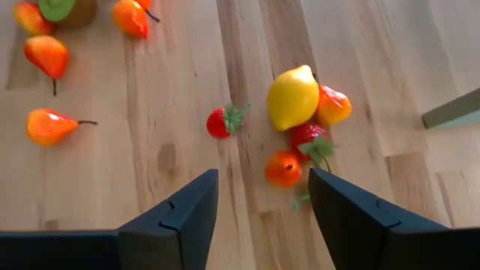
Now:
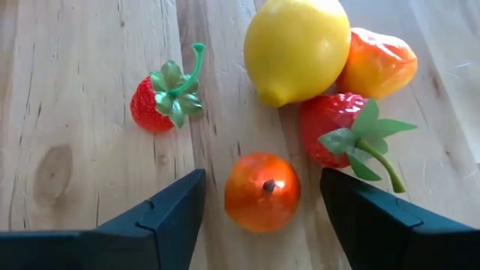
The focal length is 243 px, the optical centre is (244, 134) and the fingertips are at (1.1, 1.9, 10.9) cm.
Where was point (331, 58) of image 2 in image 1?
[309, 106]
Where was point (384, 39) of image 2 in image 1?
[336, 95]
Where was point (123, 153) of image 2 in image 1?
[202, 148]
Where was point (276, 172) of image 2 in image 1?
[291, 161]
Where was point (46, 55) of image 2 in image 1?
[155, 93]
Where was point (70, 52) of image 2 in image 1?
[167, 92]
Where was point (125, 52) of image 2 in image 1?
[198, 91]
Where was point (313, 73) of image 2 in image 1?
[301, 114]
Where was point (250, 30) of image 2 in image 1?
[270, 90]
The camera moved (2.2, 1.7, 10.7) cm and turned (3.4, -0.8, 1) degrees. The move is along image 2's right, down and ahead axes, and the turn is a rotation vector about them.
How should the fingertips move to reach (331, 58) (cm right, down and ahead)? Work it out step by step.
In image 1: (309, 106)
Lens distortion: small
With the camera's turn undone = (309, 106) rotated by (-3.4, 0.8, -1) degrees = (312, 119)
Shift in y = 119 - 58 = 61 px
Pixels from centre = 119 - 134 = -15 px
Depth = (focal length * move down - pixels from centre * move ahead) / shift = (243 * 1.7 - (-15) * 10.7) / 61 = (413.1 - (-160.5)) / 61 = 573.6 / 61 = 9.4 cm
Right of the camera = (x - centre x) * depth / focal length = (331 - 244) * 9.4 / 243 = 3.4 cm
Down from the camera = (y - centre y) * depth / focal length = (58 - 134) * 9.4 / 243 = -2.9 cm
From the fingertips = (right, down, depth) - fingertips = (3.4, -2.9, 9.4) - (1.1, 1.9, 10.9) = (2.3, -4.8, -1.5) cm
Between the fingers? no
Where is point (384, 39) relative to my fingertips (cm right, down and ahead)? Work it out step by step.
In image 1: (336, 95)
Lens distortion: small
With the camera's turn undone = (336, 95) rotated by (-3.4, 0.8, -1) degrees = (339, 108)
Shift in y = 108 - 39 = 69 px
Pixels from centre = 108 - 134 = -26 px
Depth = (focal length * move down - pixels from centre * move ahead) / shift = (243 * 1.7 - (-26) * 10.7) / 69 = (413.1 - (-278.2)) / 69 = 691.3 / 69 = 10.0 cm
Right of the camera = (x - centre x) * depth / focal length = (384 - 244) * 10.0 / 243 = 5.8 cm
Down from the camera = (y - centre y) * depth / focal length = (39 - 134) * 10.0 / 243 = -3.9 cm
From the fingertips = (right, down, depth) - fingertips = (5.8, -3.9, 10.0) - (1.1, 1.9, 10.9) = (4.7, -5.8, -0.9) cm
Between the fingers? no
